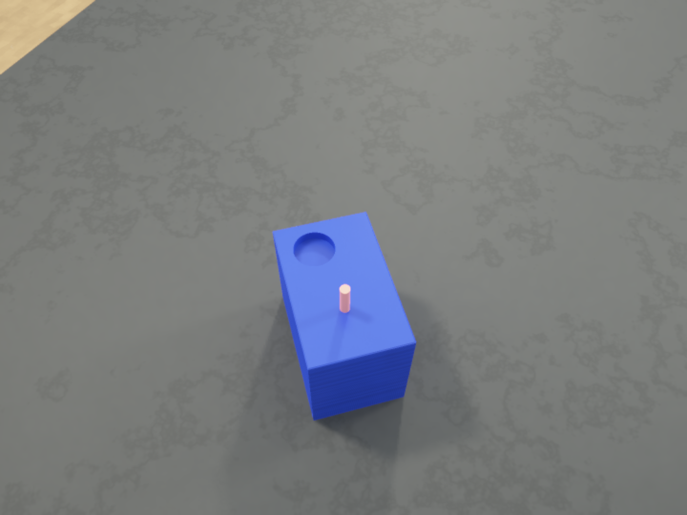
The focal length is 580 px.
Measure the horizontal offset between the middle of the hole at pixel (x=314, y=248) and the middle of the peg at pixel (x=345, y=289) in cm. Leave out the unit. 4
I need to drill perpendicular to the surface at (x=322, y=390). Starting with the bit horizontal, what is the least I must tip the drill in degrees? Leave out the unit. 0
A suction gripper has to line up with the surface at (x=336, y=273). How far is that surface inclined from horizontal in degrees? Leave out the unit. 0
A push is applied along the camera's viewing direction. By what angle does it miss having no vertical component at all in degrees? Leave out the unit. 55
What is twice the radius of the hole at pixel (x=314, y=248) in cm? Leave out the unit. 2
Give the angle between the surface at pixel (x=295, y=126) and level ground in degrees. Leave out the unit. 0
